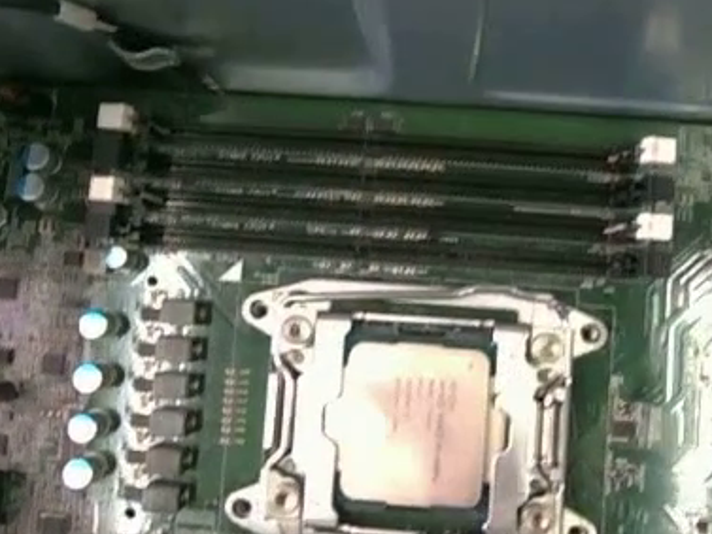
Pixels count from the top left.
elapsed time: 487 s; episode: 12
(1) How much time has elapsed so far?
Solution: 487 s
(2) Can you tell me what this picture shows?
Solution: It shows a green circuit board with a processor held in a metal socket frame, long dark memory slots with white end clips above it, and a row of round capacitors to the left.
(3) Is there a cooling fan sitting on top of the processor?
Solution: No, the top of the processor is uncovered.
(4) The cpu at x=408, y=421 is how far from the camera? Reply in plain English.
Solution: The camera is separated from the cpu at x=408, y=421 by 202mm.
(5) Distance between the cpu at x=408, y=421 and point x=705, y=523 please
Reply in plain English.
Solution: In the real scene, the cpu at x=408, y=421 and point x=705, y=523 are separated by 87mm, point to point.
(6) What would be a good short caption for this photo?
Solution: CPU socket on a green motherboard
